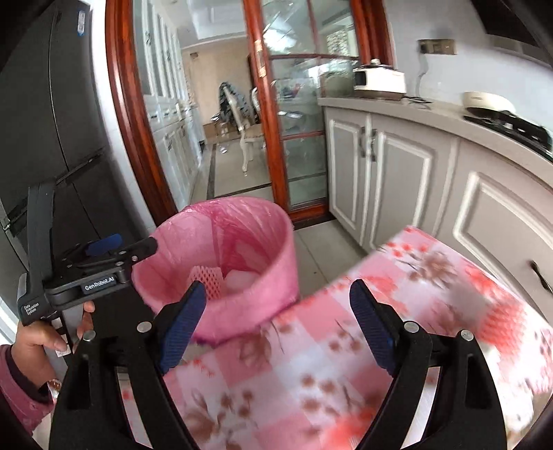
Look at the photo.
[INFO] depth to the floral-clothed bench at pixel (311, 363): 0.19 m
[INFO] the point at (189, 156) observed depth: 2.31 m
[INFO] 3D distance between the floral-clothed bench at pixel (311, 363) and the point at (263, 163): 2.67 m
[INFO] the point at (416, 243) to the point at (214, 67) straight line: 5.69 m
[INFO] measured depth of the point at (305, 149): 1.26 m
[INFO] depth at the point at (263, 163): 2.66 m
